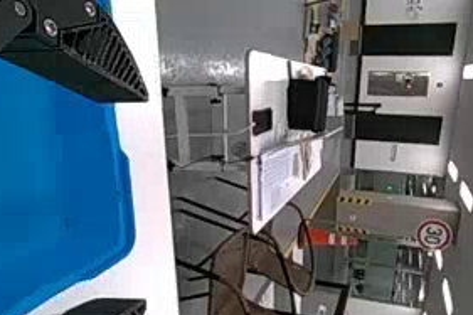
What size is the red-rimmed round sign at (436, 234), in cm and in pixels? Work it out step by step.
Physical size ≈ 42.2 cm
Opposite edges: (418, 234), (451, 234)
Apparent size = 451 − 418 = 33 px
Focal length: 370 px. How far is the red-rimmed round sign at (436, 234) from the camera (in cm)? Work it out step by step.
Depth = focal length × physical size ÷ apparent size = 370 × 42.2 ÷ 33 = 473.2 cm
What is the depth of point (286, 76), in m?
1.436
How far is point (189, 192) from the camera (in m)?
2.179
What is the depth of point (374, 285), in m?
10.312
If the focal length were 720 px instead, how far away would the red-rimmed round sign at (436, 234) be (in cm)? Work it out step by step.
Depth = focal length × physical size ÷ apparent size = 720 × 42.2 ÷ 33 = 920.7 cm
